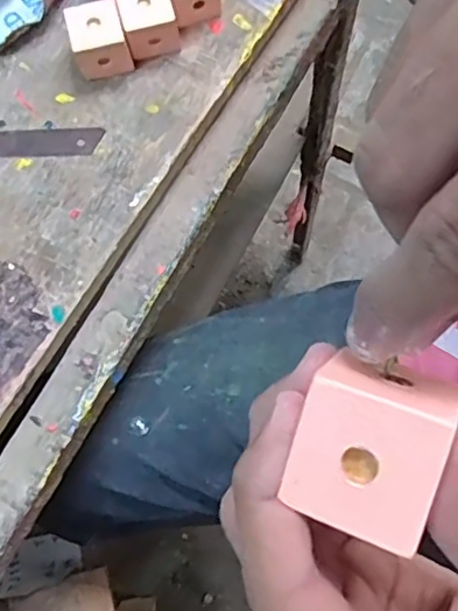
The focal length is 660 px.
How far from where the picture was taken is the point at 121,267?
409 millimetres

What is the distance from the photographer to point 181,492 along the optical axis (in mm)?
437

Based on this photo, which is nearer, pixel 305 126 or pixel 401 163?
pixel 401 163

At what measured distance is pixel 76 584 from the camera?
618 mm

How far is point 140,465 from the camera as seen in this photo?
16.99 inches

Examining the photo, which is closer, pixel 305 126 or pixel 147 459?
pixel 147 459

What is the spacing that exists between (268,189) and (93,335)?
344 mm

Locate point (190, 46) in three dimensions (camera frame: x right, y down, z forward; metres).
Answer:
(-0.023, -0.167, 0.422)

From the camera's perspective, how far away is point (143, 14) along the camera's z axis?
15.48 inches

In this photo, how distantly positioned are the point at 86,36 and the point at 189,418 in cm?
23.9

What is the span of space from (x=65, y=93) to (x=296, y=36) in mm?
158

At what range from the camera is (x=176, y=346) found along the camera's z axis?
0.448 meters

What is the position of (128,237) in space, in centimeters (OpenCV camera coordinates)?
(-5.9, -4.1, 39.8)

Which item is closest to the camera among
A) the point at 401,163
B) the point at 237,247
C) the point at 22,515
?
the point at 401,163

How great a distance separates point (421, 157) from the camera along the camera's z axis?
0.117 m

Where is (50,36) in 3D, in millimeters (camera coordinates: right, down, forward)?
(-113, -173, 429)

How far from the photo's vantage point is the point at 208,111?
411 millimetres

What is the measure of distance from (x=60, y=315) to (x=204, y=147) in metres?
0.140

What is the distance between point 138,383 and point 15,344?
0.286ft

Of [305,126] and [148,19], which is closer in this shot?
[148,19]

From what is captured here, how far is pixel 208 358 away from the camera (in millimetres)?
432

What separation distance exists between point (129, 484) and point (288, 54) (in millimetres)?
304

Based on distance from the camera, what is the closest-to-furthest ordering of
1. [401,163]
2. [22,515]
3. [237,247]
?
[401,163] < [22,515] < [237,247]
